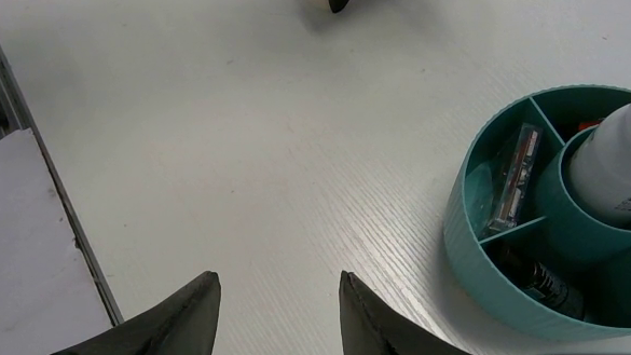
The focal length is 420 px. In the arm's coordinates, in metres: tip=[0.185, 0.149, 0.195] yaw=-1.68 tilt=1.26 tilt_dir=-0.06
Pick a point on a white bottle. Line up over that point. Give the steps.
White bottle: at (604, 169)
Spot straight below the gripper: (322, 345)
Offset right in the picture ≈ 0.143 m
Offset up in the picture ≈ 0.060 m
Picture right, in the arm's axes = (cos(yaw), sin(yaw)) = (cos(-1.68), sin(-1.68)) = (-0.109, -0.994)
Picture up, in the arm's axes = (-sin(yaw), cos(yaw)) = (0.994, -0.109)
Move = offset right × picture right + offset up × picture up = 0.143 × (-0.109, -0.994) + 0.060 × (0.994, -0.109) = (0.044, -0.149) m
Target = tip + move = (0.185, 0.149) + (0.044, -0.149) = (0.229, 0.000) m
Length of the move = √(0.044² + (-0.149)²) = 0.155 m
Lined up before moving (within 0.02 m)? 0.155 ≥ 0.02, so no
